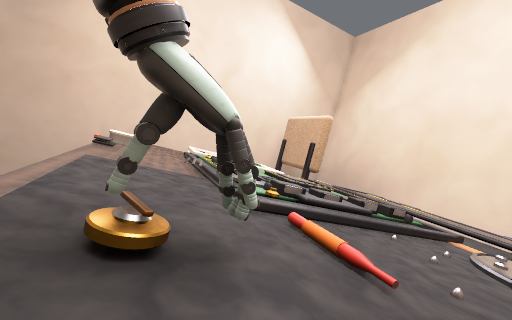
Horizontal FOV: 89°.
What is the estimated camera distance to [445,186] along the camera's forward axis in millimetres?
1814

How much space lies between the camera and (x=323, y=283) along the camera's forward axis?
0.898 feet

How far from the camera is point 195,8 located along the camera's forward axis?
2372 mm

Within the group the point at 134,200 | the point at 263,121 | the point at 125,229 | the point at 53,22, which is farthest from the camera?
the point at 263,121

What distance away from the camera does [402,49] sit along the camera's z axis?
241.0 cm

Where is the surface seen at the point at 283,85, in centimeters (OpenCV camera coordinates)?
(29.5, -80.0, 280.2)

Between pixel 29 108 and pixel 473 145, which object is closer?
pixel 473 145

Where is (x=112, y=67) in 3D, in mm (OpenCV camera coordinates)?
(-1202, -775, 2186)

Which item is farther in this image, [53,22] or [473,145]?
[53,22]

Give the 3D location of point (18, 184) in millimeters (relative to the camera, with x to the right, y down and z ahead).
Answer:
(-322, 33, 354)

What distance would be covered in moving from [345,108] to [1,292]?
3085 millimetres

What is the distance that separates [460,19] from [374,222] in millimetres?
2209

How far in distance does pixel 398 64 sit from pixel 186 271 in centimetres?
276.4

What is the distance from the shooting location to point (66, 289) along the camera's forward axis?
6.52 inches

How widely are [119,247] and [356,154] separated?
267.0 cm

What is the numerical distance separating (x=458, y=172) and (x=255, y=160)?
5.634ft

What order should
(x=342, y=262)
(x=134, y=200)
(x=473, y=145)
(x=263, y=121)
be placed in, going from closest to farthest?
(x=134, y=200), (x=342, y=262), (x=473, y=145), (x=263, y=121)

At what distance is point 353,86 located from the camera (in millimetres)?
2898

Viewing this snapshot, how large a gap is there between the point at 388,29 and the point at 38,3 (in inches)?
119.60

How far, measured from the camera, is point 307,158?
83.89 inches

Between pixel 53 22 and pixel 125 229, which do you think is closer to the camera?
pixel 125 229

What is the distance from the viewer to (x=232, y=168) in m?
0.290

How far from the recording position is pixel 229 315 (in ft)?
0.598
